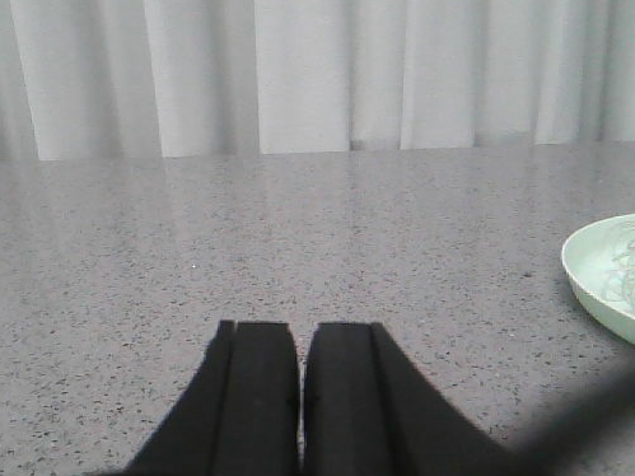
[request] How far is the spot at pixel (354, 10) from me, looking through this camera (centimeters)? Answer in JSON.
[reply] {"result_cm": 66.6}
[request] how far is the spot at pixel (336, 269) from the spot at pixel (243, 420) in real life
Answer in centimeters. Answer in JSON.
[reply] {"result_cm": 31.4}
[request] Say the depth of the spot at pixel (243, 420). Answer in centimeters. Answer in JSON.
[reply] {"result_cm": 8.6}
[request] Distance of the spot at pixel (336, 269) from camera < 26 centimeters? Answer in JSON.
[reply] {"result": false}
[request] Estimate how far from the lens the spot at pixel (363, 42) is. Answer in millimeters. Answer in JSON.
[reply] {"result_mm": 682}
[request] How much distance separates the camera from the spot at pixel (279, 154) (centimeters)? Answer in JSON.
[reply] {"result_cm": 71.5}
